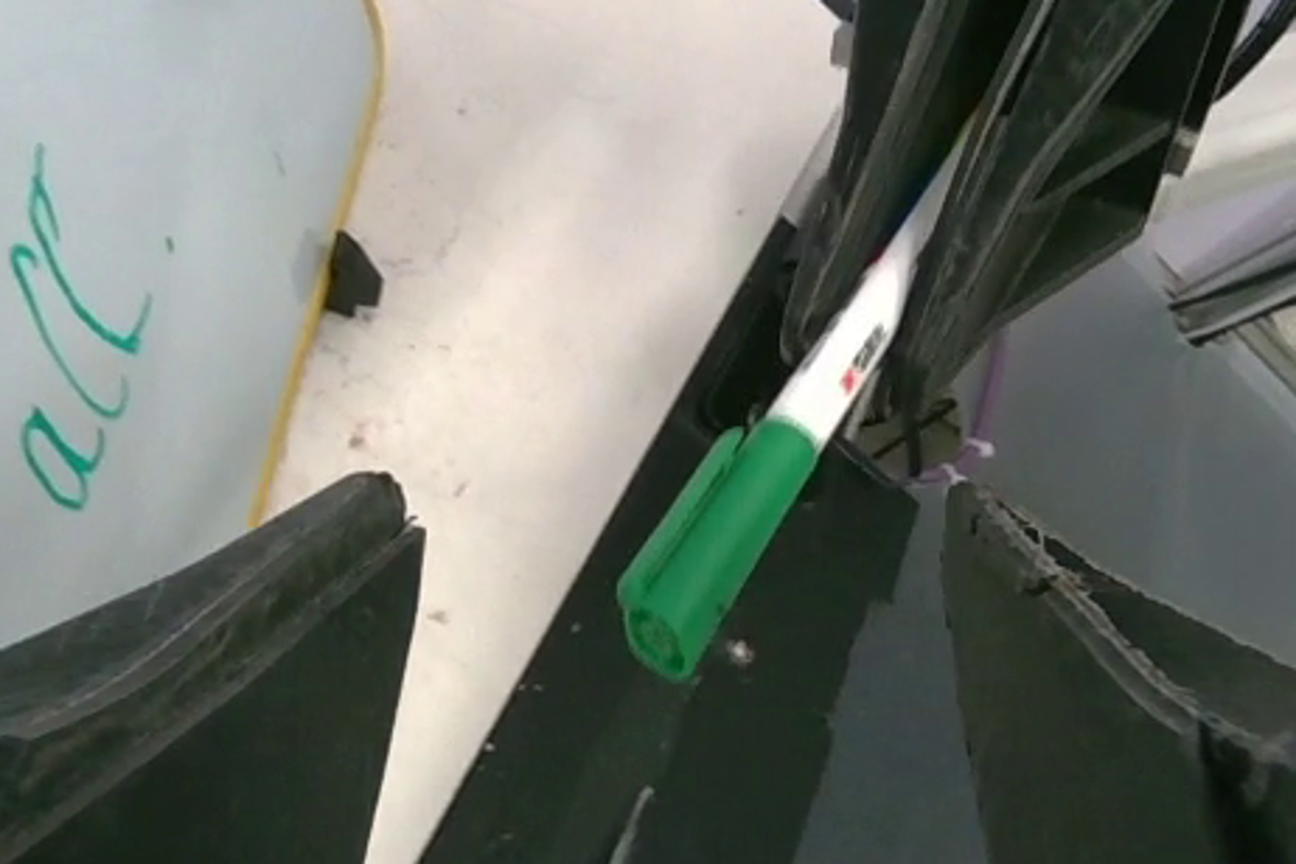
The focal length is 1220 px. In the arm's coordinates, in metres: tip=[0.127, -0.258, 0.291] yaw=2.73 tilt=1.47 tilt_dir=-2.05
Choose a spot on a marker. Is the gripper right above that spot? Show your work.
Marker: at (680, 584)
Spot straight below the gripper: (119, 840)
Offset right in the picture ≈ 0.011 m
Offset up in the picture ≈ -0.004 m
Picture right, in the arm's axes = (cos(yaw), sin(yaw)) = (cos(2.73), sin(2.73)) = (-0.916, 0.400)
Picture up, in the arm's axes = (-sin(yaw), cos(yaw)) = (-0.400, -0.916)
Move = offset right * picture right + offset up * picture up = 0.011 * (-0.916, 0.400) + (-0.004) * (-0.400, -0.916) = (-0.008, 0.008) m
New position = tip + move = (0.127, -0.258) + (-0.008, 0.008) = (0.119, -0.250) m
Length of the move = sqrt((-0.008)^2 + 0.008^2) = 0.011 m
Lined up (within 0.02 m)? 0.011 < 0.02, so yes
